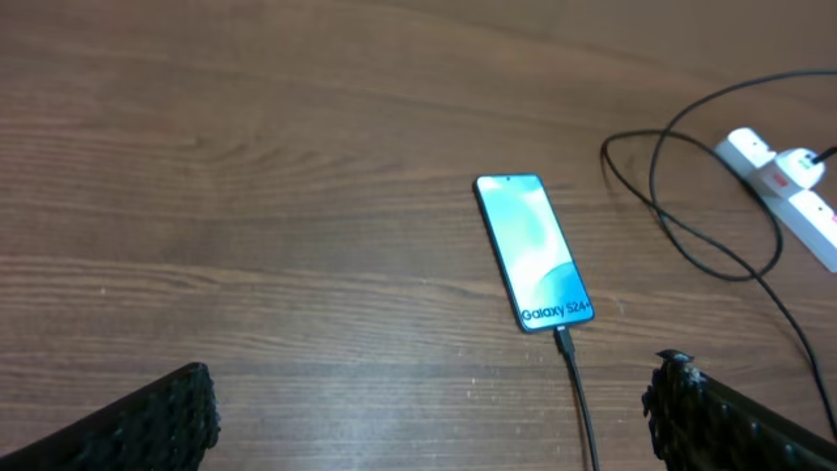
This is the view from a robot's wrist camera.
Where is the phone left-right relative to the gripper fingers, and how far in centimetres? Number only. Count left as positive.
-11.1

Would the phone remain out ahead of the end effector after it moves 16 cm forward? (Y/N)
Y

